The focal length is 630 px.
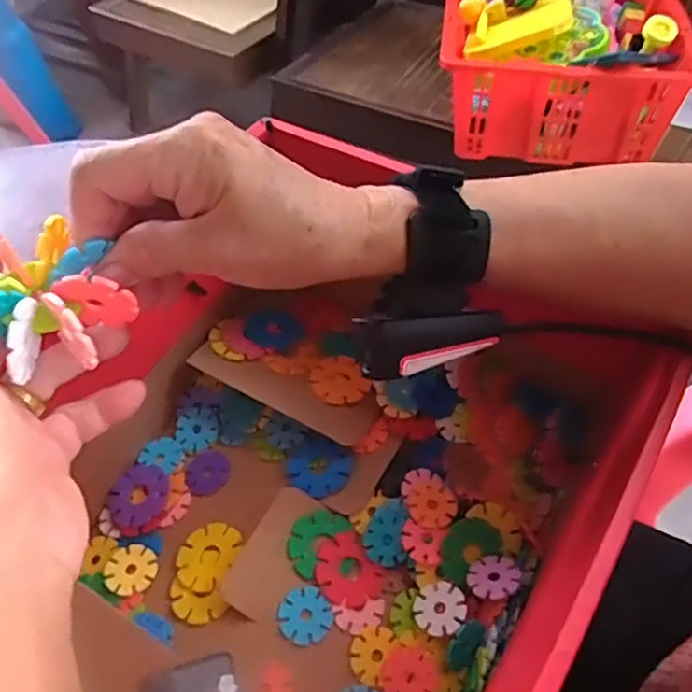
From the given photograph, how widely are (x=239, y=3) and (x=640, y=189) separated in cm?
124.7

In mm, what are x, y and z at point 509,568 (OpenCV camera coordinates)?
(99, 134, 383)

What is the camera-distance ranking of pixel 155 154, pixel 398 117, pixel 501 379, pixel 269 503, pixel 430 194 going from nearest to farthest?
pixel 155 154
pixel 430 194
pixel 269 503
pixel 501 379
pixel 398 117

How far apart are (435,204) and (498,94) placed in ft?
2.133

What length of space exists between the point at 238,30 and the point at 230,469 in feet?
3.442

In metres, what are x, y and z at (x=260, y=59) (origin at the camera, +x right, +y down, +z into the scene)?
(-0.170, -0.571, 1.256)

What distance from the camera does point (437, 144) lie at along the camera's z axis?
104.1cm

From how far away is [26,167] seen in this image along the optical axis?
0.712 meters

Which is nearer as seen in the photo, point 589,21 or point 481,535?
point 481,535

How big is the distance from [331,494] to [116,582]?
0.476 feet

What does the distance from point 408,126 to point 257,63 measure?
1.361 feet

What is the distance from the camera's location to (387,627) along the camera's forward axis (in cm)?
38.2

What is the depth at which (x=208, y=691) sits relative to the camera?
210mm

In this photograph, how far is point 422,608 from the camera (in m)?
0.383

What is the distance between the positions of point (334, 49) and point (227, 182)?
1.052 meters

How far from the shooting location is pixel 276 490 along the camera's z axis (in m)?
0.423

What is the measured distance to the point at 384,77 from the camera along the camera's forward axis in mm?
1081

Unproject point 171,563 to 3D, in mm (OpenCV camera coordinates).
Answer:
(-112, 140, 413)

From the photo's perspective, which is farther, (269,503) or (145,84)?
(145,84)

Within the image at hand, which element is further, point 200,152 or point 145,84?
point 145,84

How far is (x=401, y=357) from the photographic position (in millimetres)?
295

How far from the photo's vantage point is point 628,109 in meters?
0.813

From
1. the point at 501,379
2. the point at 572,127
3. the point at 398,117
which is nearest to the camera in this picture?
the point at 501,379
